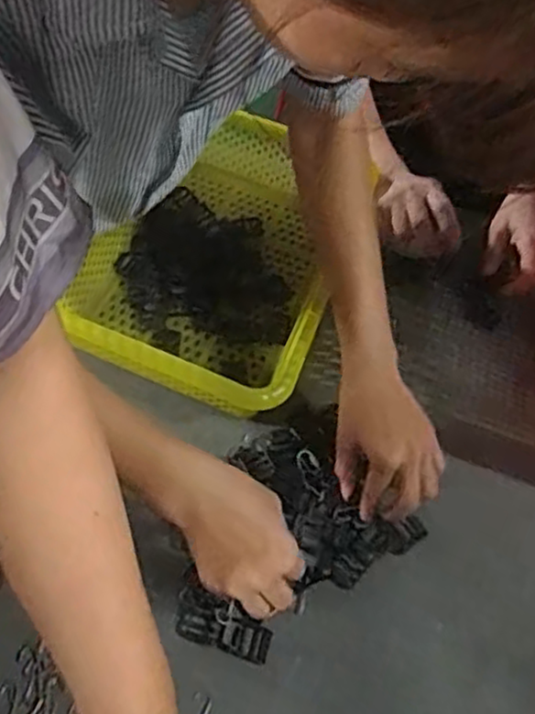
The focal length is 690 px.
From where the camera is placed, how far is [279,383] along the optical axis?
2.016 ft

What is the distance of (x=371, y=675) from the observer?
0.589 meters

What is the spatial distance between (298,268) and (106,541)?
49.5cm

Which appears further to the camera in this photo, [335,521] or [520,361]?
[520,361]

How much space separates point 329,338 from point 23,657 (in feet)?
1.310

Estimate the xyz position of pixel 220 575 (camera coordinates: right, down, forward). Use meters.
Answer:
(-0.033, 0.147, 0.497)

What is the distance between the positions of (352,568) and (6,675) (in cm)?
28.7

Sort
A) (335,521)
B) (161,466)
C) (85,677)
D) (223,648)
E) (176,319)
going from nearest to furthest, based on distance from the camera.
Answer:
(85,677), (161,466), (223,648), (335,521), (176,319)

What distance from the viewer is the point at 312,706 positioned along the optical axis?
56.7 centimetres

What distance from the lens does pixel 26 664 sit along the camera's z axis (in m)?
0.547

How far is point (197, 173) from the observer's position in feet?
2.767

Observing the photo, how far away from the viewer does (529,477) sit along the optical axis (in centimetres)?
69.8

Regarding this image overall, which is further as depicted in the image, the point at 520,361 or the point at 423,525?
the point at 520,361

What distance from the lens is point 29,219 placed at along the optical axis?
11.95 inches

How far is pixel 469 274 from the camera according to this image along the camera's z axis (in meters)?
0.789

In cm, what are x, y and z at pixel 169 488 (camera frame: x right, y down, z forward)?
(-6.9, 8.9, 49.1)

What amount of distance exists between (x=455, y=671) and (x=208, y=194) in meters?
0.542

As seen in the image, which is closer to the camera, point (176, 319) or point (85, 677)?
point (85, 677)

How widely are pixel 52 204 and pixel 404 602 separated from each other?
46.6 centimetres

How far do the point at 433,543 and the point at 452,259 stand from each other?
1.053ft

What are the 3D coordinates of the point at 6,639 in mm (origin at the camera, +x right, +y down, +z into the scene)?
(-202, 215, 552)

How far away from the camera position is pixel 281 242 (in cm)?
80.4

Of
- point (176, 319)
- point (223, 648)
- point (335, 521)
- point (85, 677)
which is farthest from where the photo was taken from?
point (176, 319)
